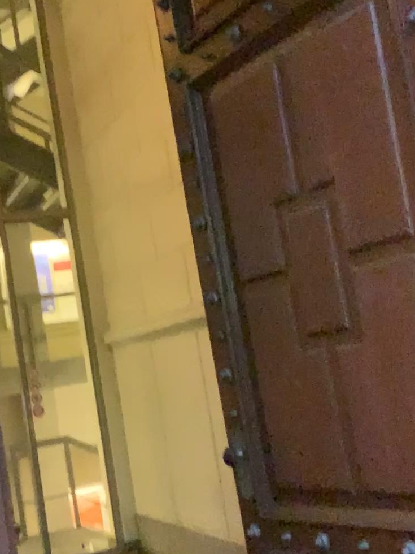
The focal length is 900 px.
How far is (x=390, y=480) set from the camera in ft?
9.45

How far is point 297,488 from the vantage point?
3.27m

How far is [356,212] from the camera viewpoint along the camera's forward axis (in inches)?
114

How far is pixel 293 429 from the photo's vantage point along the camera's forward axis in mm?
3250

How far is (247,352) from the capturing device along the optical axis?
3.42 m

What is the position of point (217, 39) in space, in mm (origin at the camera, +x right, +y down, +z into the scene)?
(35, -888, 3401)

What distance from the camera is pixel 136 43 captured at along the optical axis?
4006 mm

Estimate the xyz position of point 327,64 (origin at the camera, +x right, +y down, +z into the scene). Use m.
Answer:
(0.38, -0.68, 2.95)

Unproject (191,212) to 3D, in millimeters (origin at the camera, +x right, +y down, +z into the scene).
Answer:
(-64, -258, 3648)

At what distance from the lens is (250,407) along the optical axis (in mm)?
3400

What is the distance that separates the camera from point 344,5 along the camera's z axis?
9.38ft

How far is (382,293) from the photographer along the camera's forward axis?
2.84 m
